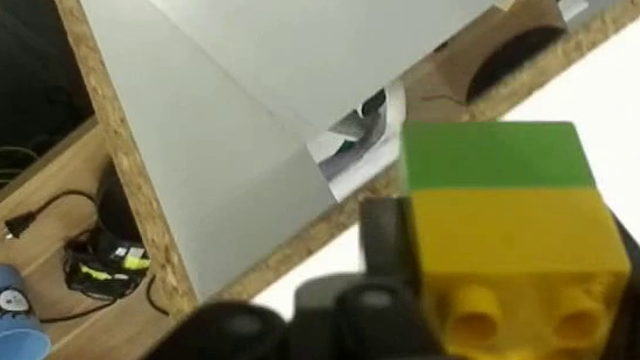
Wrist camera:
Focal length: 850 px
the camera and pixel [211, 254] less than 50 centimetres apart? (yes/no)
Yes.

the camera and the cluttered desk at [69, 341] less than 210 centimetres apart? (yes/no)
Yes.

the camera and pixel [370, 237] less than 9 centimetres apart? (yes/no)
No.

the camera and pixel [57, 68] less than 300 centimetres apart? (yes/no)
Yes.

